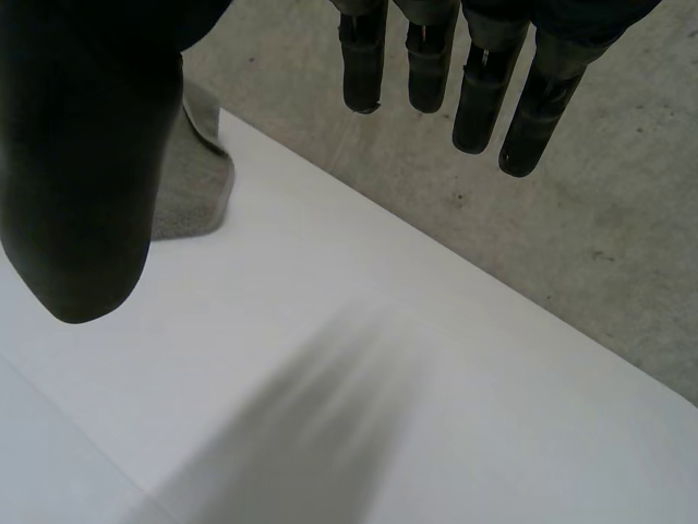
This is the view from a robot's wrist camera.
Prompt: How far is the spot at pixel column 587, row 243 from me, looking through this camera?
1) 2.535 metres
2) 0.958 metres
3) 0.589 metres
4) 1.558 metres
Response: 3

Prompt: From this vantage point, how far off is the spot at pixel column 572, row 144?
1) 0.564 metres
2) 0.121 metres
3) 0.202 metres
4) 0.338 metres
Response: 1

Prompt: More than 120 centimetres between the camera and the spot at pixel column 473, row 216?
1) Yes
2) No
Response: 2

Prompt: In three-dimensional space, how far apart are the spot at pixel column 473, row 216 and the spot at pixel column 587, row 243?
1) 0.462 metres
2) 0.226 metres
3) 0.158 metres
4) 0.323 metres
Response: 3

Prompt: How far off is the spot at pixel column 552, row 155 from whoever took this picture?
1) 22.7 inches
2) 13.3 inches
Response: 1

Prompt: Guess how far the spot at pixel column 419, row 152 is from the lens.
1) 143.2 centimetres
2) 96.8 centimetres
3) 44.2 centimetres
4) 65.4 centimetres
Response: 4

